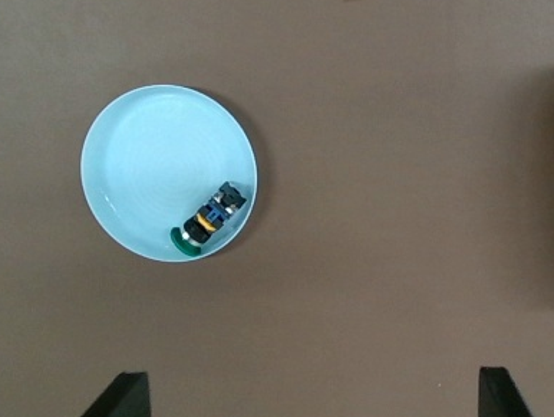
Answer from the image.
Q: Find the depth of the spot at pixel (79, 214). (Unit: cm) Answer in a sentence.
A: The distance between the lens and the spot at pixel (79, 214) is 63.9 cm.
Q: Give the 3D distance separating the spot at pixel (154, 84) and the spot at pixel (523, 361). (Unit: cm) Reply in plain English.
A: Straight-line distance, the spot at pixel (154, 84) to the spot at pixel (523, 361): 49.2 cm.
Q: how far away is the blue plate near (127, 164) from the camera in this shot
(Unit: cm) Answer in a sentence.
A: The distance between the lens and the blue plate near (127, 164) is 61.1 cm.
